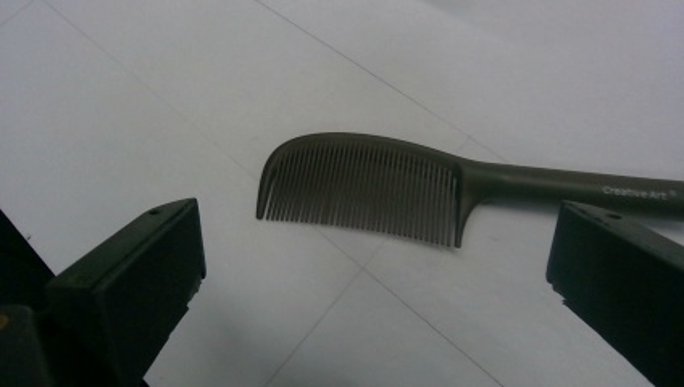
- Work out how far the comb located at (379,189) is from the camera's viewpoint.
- Roughly 0.182 m
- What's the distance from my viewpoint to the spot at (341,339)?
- Roughly 0.167 m
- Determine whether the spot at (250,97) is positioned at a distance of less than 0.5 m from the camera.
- Yes
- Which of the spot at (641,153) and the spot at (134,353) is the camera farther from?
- The spot at (641,153)
